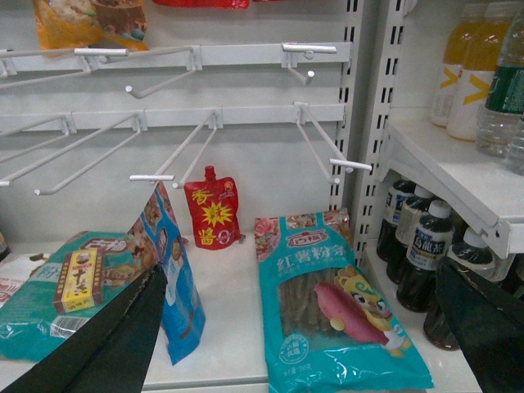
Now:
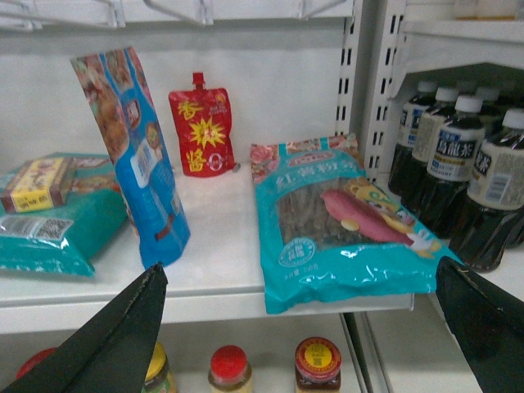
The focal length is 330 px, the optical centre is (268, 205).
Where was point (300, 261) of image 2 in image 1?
[297, 359]
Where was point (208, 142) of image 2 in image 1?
[218, 222]
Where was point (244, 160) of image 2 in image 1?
[249, 229]
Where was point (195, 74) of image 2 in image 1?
[207, 169]
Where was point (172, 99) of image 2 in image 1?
[187, 188]
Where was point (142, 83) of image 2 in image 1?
[167, 208]
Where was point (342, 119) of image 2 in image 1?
[336, 195]
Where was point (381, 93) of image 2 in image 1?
[370, 175]
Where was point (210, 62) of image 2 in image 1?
[219, 152]
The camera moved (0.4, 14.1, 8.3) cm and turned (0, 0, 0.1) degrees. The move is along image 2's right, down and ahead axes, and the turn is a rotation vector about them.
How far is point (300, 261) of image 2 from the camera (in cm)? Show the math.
Match in image 1: (297, 359)
Lens distortion: small
With the camera's turn undone = (297, 359) rotated by (0, 0, -0.1) degrees = (297, 359)
Disparity in y = 359 − 261 = 98 px
Pixels from centre = 359 − 205 = 154 px
Depth = (focal length × move down − pixels from centre × move ahead) ÷ disparity = (330 × 14.1 − 154 × 8.3) ÷ 98 = (4653 − 1278.2) ÷ 98 = 3374.8 ÷ 98 = 34.4 cm
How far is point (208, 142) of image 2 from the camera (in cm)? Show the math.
Match in image 1: (218, 222)
Lens distortion: small
With the camera's turn undone = (218, 222) rotated by (0, 0, -0.1) degrees = (218, 222)
Disparity in y = 222 − 142 = 80 px
Pixels from centre = 222 − 205 = 17 px
Depth = (focal length × move down − pixels from centre × move ahead) ÷ disparity = (330 × 14.1 − 17 × 8.3) ÷ 80 = (4653 − 141.1) ÷ 80 = 4511.9 ÷ 80 = 56.4 cm
